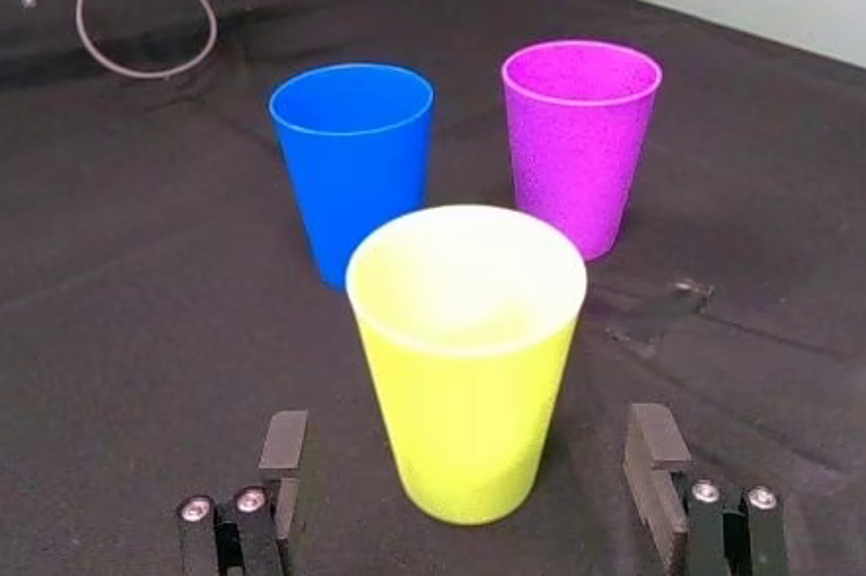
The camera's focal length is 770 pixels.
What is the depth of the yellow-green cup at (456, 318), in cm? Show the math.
Actual size: about 9.3 cm
Edge pixels: (408, 494), (487, 207)
Apparent size = sqrt((487 - 408)^2 + (494 - 207)^2) = 298 px
Distance from the camera = focal length * actual size / apparent size = 770 * 9.3 / 298 = 24.0 cm
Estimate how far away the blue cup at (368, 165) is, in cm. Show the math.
Actual size: about 5.4 cm
Edge pixels: (294, 188), (428, 148)
Apparent size = sqrt((428 - 294)^2 + (188 - 148)^2) = 140 px
Distance from the camera = focal length * actual size / apparent size = 770 * 5.4 / 140 = 29.7 cm
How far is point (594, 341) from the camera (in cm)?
29.9
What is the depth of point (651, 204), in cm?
37.6
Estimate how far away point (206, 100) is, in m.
0.49
